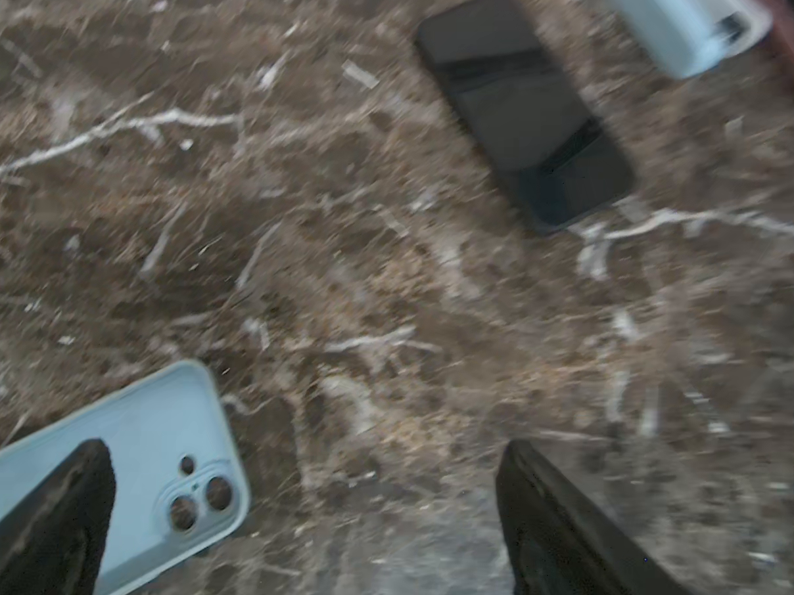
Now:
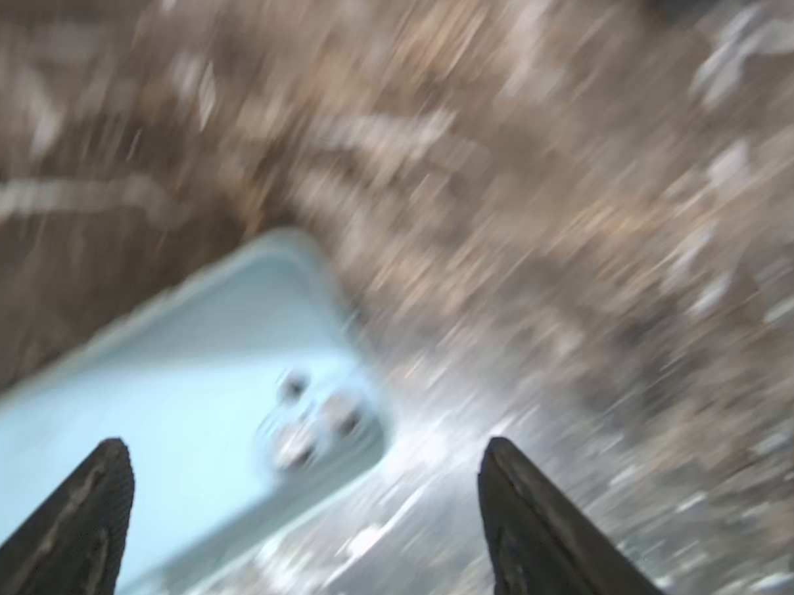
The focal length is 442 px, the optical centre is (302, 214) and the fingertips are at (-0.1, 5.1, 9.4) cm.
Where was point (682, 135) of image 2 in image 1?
[579, 309]
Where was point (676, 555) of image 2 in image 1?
out of view
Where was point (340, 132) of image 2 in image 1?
[345, 344]
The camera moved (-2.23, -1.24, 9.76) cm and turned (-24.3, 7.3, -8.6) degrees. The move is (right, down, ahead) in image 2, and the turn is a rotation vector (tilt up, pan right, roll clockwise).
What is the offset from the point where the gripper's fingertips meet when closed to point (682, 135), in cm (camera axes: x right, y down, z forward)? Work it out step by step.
In image 1: (579, 309)
Lens distortion: small
Without the rotation = (579, 309) rotated by (24.3, -7.3, 8.6) degrees = (500, 153)
Disparity in x = 500 - 682 = -182 px
Pixels from centre = 500 - 302 = 198 px
Depth = (focal length · move right - pixels from centre · move ahead) / disparity = (442 · (-2.23) - 198 · 9.76) / (-182) = (-985.66 - 1932.48) / (-182) = -2918.14 / (-182) = 16.0 cm
Right of the camera ≈ 13.8 cm
Down from the camera ≈ -2.7 cm
Offset = (right, down, depth) - fingertips = (13.8, -2.7, 16.0) - (-0.1, 5.1, 9.4) = (13.9, -7.8, 6.6) cm
Is that point where the fingertips would close? no
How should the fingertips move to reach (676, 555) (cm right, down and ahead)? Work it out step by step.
In image 1: out of view, so can't triangulate
Depth by eye ≈ 16.9 cm
Right of the camera ≈ 14.3 cm
Down from the camera ≈ 12.2 cm
Offset = (right, down, depth) - fingertips = (14.3, 12.2, 16.9) - (-0.1, 5.1, 9.4) = (14.4, 7.1, 7.5) cm
Is that point where the fingertips would close? no
